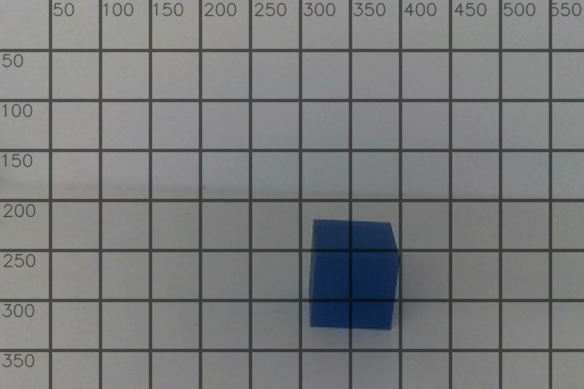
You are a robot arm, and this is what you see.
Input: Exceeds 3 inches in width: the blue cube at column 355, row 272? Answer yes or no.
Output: No
